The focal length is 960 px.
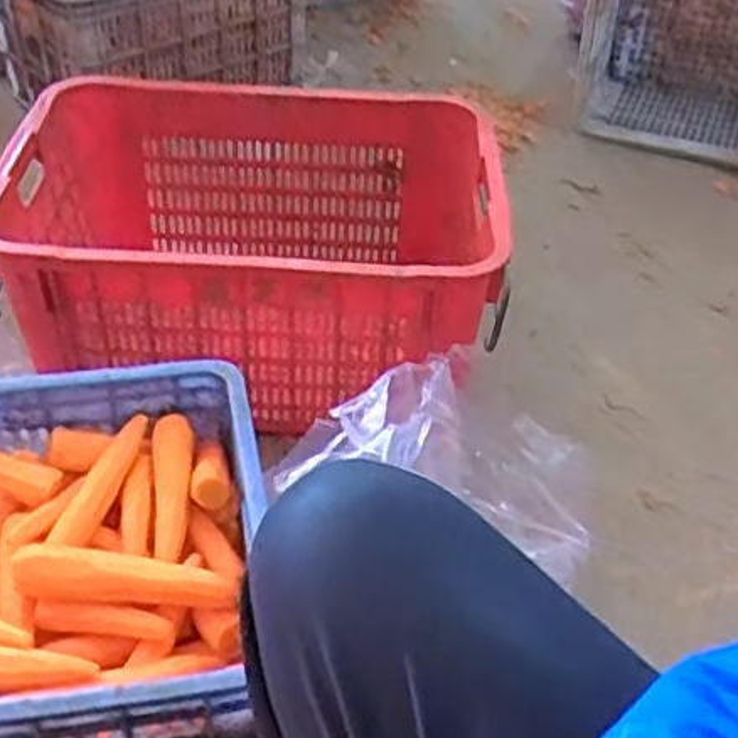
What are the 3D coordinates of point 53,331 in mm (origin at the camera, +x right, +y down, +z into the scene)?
(-375, -45, 1149)

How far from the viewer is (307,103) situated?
57.81 inches

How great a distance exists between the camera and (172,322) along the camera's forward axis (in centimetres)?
114.2

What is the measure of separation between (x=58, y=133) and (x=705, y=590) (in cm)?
104.1

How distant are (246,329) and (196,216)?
1.583 ft

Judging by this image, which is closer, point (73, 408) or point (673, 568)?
point (73, 408)

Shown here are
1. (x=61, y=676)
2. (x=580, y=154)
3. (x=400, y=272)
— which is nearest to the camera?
(x=61, y=676)

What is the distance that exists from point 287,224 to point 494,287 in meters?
0.535

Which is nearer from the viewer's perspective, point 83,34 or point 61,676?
point 61,676

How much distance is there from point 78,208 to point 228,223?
25.4 centimetres

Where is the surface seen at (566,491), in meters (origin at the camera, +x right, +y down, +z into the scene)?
(0.239, 0.147, 1.151)

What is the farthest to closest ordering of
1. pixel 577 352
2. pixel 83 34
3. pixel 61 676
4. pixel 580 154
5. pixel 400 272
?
1. pixel 580 154
2. pixel 83 34
3. pixel 577 352
4. pixel 400 272
5. pixel 61 676

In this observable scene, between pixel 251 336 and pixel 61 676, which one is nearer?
pixel 61 676

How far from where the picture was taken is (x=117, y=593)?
0.822 meters

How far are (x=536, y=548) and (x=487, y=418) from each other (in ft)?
0.618

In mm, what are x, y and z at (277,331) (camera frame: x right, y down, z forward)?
(-110, -45, 1158)

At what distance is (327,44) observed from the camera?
102.53 inches

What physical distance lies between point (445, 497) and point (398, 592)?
65 millimetres

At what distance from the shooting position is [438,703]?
462 mm

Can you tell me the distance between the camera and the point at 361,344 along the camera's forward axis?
3.815ft

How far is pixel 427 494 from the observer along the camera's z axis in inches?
20.93

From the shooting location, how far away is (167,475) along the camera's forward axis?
0.922m

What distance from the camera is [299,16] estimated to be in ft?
7.560
